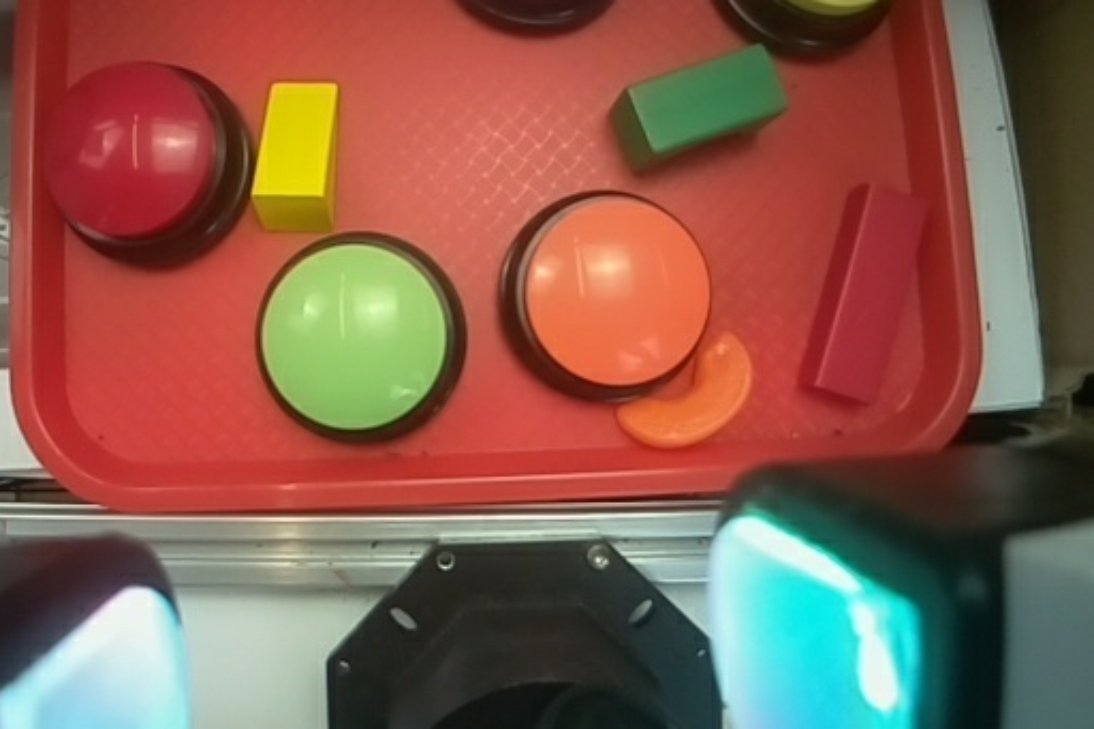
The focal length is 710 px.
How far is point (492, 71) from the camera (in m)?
0.31
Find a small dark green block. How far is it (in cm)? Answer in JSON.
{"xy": [701, 103], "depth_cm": 27.5}
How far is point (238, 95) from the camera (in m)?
0.30
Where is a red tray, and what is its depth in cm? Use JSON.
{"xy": [428, 447], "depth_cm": 29.5}
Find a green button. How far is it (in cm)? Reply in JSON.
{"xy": [357, 336], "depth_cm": 26.7}
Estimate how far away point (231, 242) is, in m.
0.30
